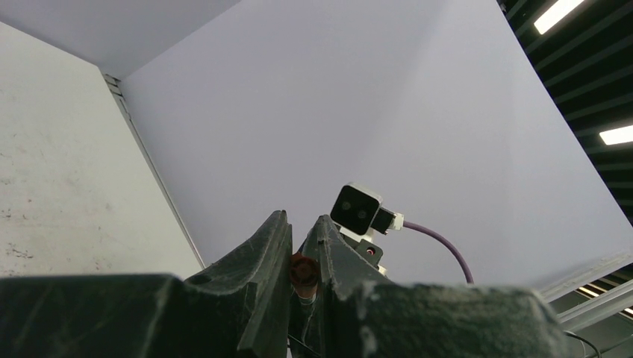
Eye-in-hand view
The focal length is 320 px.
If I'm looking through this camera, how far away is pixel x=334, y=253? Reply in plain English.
It's roughly 9.3 centimetres from the lens.
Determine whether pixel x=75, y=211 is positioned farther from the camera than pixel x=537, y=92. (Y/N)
N
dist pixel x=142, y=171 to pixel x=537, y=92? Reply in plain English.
About 92.3 centimetres.
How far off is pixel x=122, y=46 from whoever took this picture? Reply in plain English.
It's about 77.3 centimetres away.
